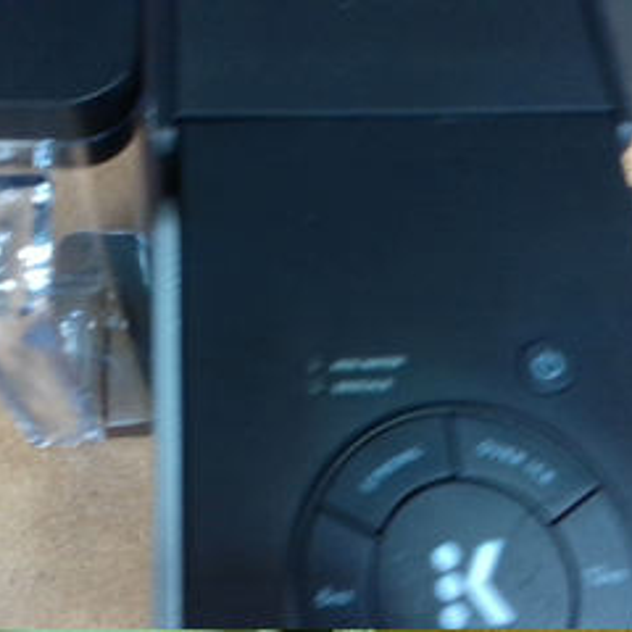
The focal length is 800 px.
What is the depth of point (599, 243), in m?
0.19
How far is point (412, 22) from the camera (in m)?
0.21
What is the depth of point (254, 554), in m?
0.15
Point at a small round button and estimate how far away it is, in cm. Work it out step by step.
Location: (470, 559)
Edges: (380, 555), (559, 555)
Size in the image = 559 - 380 = 179 px
Actual size: about 3.5 cm
Distance = focal length * actual size / size in the image = 800 * 3.5 / 179 = 15.6 cm
